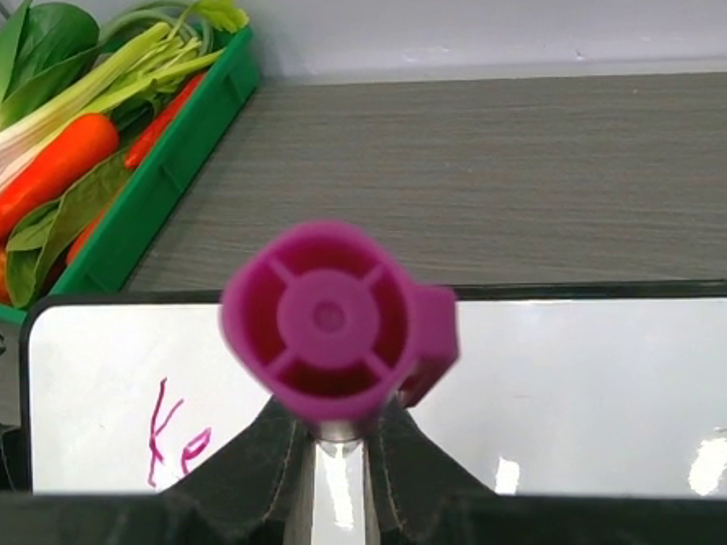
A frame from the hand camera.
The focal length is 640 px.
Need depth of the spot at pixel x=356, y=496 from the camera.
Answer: That's 9.5 in.
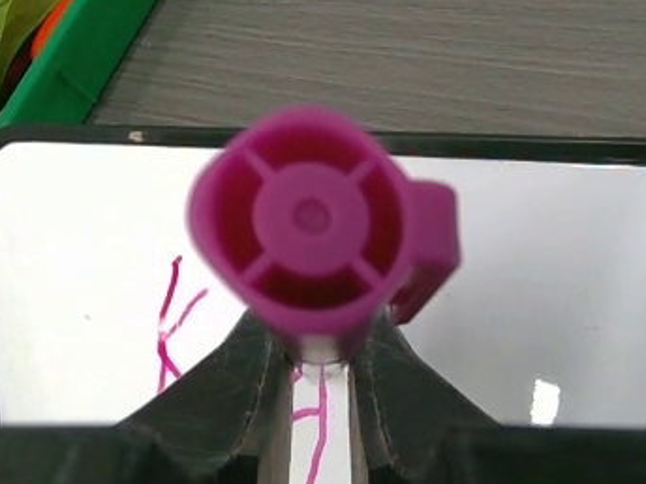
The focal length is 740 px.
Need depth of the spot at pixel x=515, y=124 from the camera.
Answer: That's 15.0 in.
